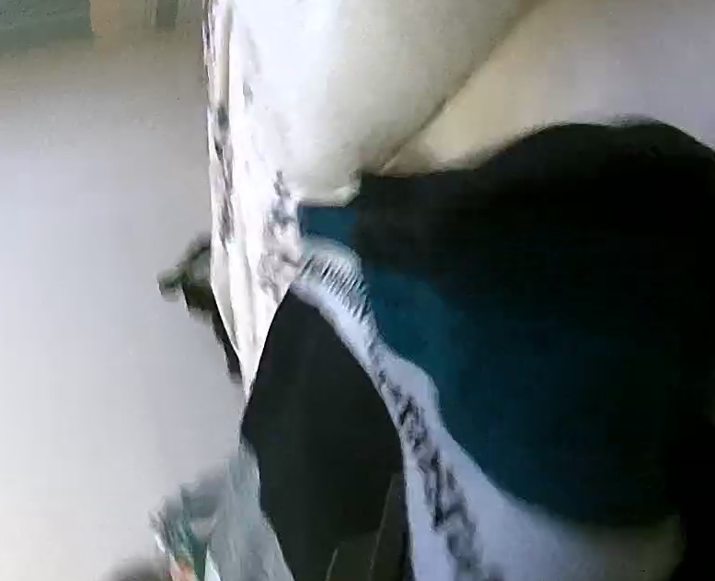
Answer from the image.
Is the distance from the camera to the point at (151,168) greater than the distance to the point at (4,423)? (yes/no)
Answer:
yes
Can you tell how far the point at (381,127) is from the camera?
Answer:
0.29m
Is the point at (198,451) located more distant from the camera compared to the point at (468,122)? (yes/no)
Answer:
yes
Now find how far the point at (119,127) is from the point at (57,574).
Answer:
1.41m
Depth estimate for the point at (57,574), please.
Answer:
1.38m
Quick sanity check: the point at (119,127) more than 0.76m out from the camera? (yes/no)
Answer:
yes
